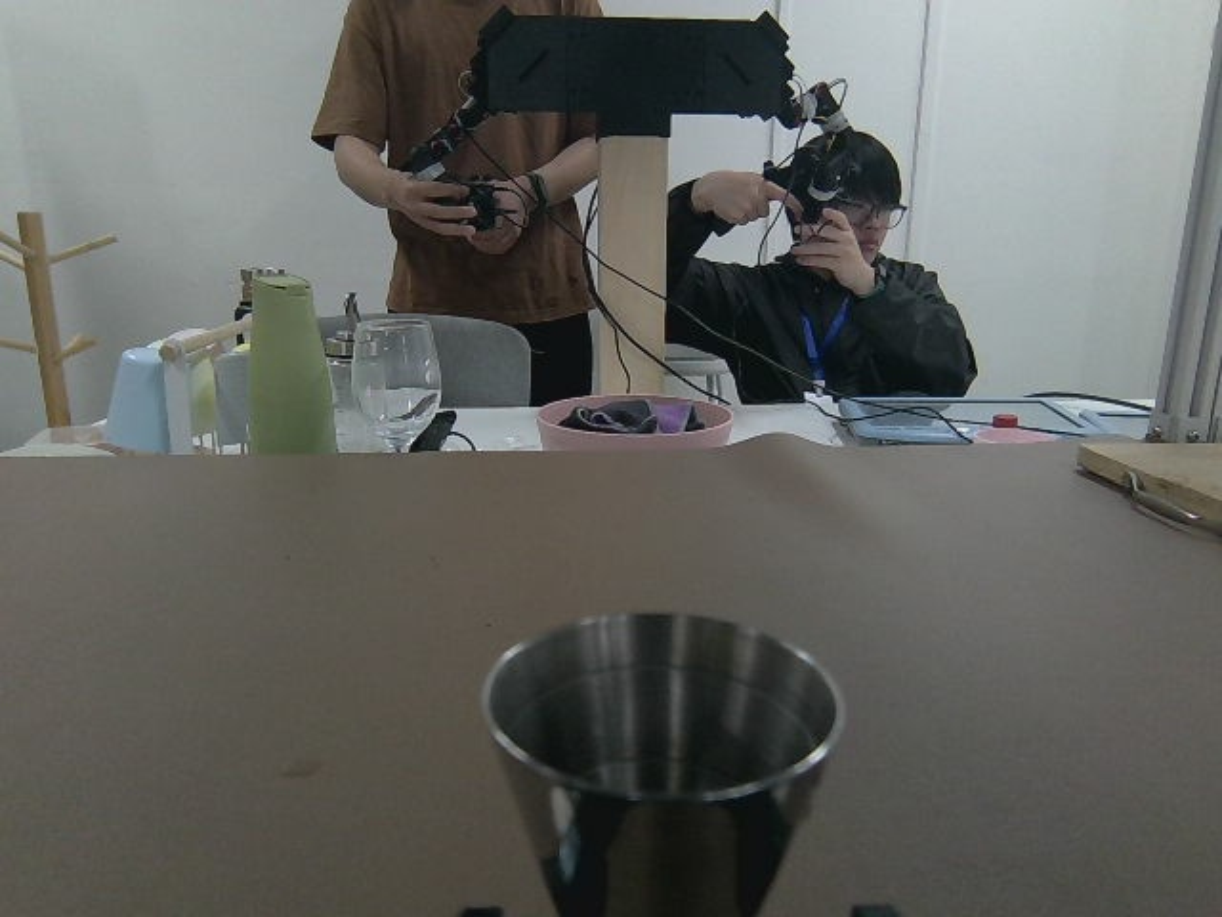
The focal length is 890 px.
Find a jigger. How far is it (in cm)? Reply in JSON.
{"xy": [663, 740], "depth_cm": 14.2}
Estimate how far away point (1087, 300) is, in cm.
269.5
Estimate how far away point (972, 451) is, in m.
0.714
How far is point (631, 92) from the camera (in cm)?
120.7
